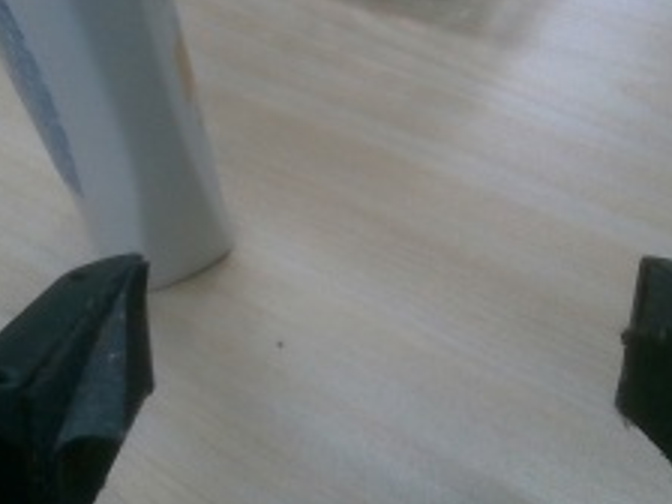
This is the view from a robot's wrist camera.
Operator: whether point 19,415 is farther from the viewer than point 283,61
Robot: no
Operator: whether point 616,142 is farther from the viewer than point 151,142
Robot: yes
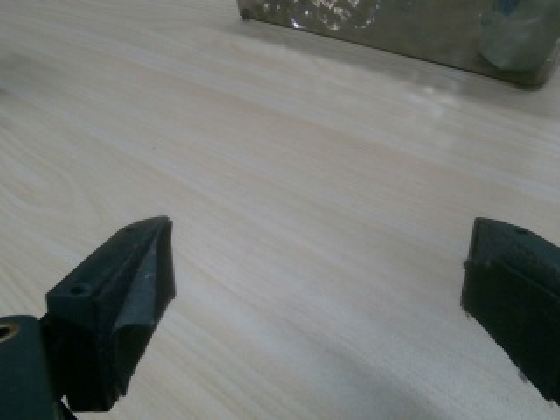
Operator: whether point 403,49 is farther from the viewer than point 538,121
Robot: yes
Operator: whether point 209,335 is farther from the viewer than point 384,20
Robot: no
